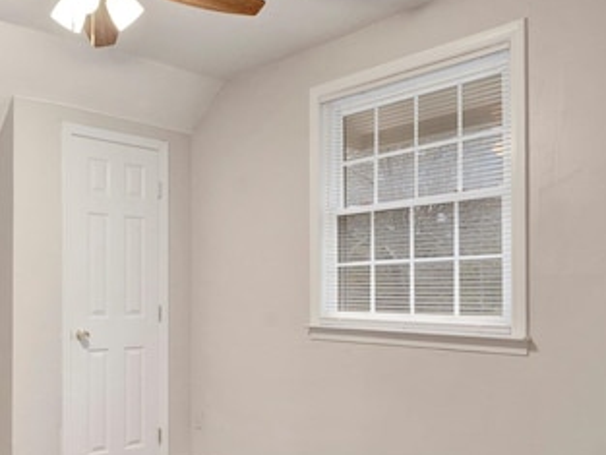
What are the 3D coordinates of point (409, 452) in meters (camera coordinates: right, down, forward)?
(0.50, 1.08, 3.06)

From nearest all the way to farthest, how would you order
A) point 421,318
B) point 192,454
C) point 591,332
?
1. point 591,332
2. point 421,318
3. point 192,454

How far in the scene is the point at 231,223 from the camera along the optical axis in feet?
13.1

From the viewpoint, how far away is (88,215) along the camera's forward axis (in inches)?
144

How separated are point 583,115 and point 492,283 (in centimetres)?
76

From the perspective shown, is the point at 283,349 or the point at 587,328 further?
the point at 283,349

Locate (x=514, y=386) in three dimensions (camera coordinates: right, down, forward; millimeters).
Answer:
(874, 678, 2797)

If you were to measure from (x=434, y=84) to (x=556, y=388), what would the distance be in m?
1.47

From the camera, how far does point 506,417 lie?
9.20 feet

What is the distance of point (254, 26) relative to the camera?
3.32 metres

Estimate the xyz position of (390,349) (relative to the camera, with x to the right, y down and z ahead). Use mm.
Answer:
(415, 604, 3173)

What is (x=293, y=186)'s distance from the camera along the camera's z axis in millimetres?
3674

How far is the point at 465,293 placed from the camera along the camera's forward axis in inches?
119

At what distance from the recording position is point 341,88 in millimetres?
3475

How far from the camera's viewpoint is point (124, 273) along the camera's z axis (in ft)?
12.6

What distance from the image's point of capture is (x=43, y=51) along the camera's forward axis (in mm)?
3290

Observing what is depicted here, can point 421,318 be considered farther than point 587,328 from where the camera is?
Yes

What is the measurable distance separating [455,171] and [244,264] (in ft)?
4.57

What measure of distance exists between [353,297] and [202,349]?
1.21 metres

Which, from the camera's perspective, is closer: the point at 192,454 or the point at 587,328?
the point at 587,328

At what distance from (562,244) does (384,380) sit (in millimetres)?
1023

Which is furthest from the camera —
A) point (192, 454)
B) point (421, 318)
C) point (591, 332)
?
point (192, 454)

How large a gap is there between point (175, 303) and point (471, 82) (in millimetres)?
2187
